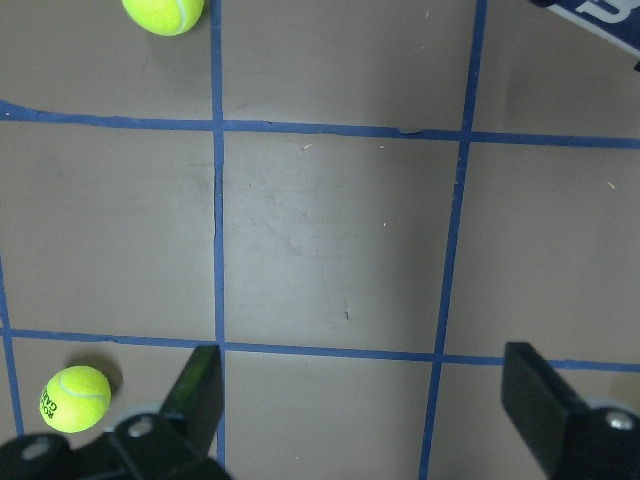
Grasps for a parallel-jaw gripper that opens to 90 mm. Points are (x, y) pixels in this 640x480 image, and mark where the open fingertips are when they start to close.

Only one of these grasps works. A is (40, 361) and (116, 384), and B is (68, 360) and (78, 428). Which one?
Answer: B

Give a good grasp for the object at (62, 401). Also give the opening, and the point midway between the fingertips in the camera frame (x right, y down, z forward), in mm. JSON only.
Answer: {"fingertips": [[57, 365], [98, 427]], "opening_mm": 83, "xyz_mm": [-268, 170, 499]}

